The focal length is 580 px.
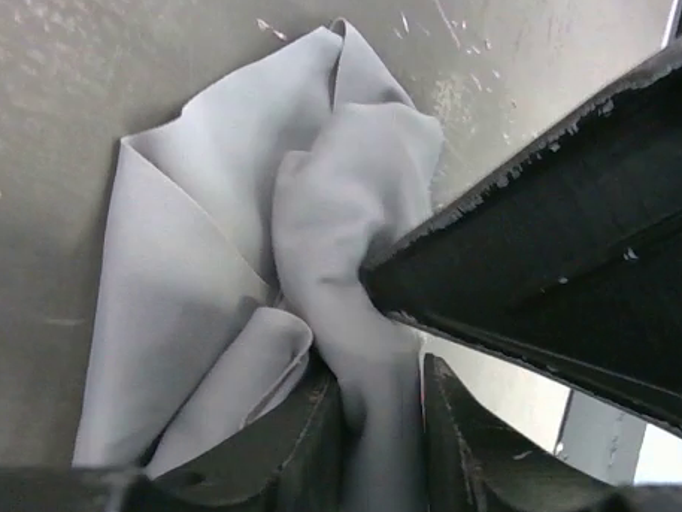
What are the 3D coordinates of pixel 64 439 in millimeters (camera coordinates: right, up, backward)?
(-50, -33, -106)

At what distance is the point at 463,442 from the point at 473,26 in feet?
0.449

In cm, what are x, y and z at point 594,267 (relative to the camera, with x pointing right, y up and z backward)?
(4.4, -0.2, -9.9)

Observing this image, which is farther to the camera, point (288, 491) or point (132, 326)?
point (132, 326)

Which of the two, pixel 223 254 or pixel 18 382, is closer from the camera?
pixel 18 382

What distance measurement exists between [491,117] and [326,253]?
9.5cm

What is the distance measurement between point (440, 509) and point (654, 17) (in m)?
0.285

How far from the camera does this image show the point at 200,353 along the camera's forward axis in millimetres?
122

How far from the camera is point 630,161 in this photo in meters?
0.091

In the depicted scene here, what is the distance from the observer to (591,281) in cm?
10.0

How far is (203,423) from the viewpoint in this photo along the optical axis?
0.119 meters

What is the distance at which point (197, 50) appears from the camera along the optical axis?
0.384ft

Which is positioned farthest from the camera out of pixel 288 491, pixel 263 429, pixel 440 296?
pixel 440 296

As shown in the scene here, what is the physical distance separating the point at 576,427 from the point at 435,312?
0.644ft

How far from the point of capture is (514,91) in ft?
0.657

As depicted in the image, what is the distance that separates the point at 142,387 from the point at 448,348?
0.107 metres

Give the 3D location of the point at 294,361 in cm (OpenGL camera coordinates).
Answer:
(-1.0, -2.3, -12.8)

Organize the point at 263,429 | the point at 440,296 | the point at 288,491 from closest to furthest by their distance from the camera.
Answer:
the point at 288,491, the point at 263,429, the point at 440,296

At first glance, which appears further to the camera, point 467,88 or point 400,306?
point 467,88

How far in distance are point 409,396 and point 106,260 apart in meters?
0.068

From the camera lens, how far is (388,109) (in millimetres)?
141

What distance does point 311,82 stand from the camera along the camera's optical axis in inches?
5.39

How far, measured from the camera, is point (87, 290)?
10.6 cm
